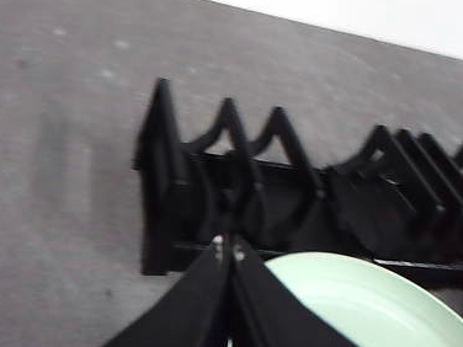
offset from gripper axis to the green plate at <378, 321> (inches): right 4.0, then down 6.9
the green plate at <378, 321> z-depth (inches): 15.0
